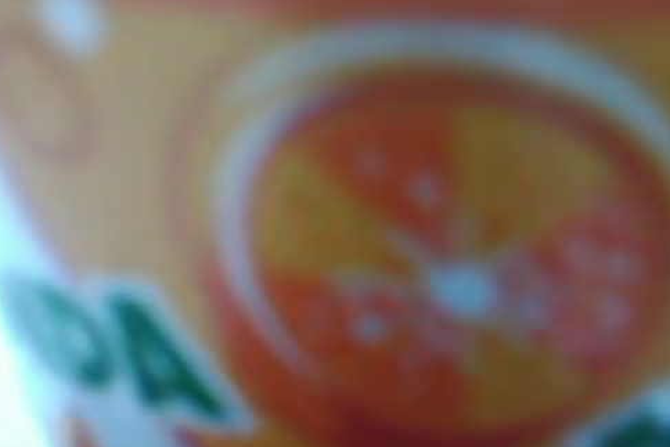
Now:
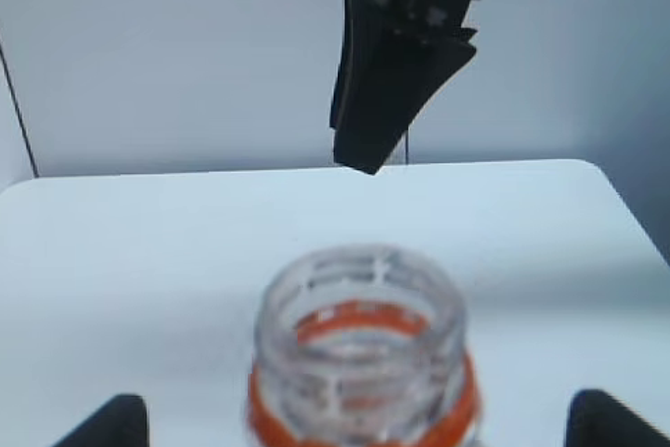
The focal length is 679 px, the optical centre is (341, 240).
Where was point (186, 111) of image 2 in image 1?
out of view
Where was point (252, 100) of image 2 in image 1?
out of view
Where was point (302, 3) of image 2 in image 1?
out of view
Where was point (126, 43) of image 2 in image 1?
out of view
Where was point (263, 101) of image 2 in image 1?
out of view
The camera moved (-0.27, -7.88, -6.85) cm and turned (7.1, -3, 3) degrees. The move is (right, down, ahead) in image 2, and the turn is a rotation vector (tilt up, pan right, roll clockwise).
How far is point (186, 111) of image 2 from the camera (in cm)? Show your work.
In image 1: out of view, so can't triangulate
Estimated depth ~ 70.2 cm
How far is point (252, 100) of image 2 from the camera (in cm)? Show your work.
In image 1: out of view, so can't triangulate
Estimated depth ~ 69.2 cm
